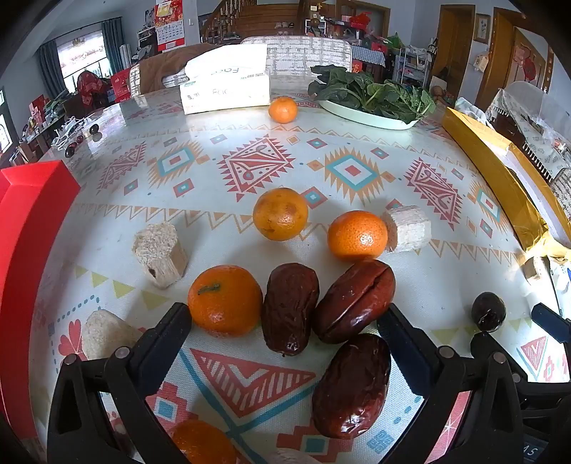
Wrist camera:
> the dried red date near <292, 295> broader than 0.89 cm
yes
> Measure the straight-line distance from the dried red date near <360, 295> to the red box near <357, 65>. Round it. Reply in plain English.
Roughly 218 cm.
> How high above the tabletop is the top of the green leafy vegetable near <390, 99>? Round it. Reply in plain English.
Its top is 6 cm up.
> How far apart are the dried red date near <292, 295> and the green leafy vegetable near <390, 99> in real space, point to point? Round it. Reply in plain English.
Estimated: 27 cm.
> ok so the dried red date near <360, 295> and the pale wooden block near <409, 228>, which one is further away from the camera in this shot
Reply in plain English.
The pale wooden block is deeper.
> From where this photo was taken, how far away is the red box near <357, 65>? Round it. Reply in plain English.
About 143 cm.
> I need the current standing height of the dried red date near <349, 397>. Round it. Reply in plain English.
Its top is 3 cm up.
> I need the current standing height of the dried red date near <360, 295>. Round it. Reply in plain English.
Its top is 3 cm up.
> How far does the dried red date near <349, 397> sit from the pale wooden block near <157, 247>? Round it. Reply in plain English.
It's about 12 cm.
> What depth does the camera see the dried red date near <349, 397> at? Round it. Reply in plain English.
About 7 cm.
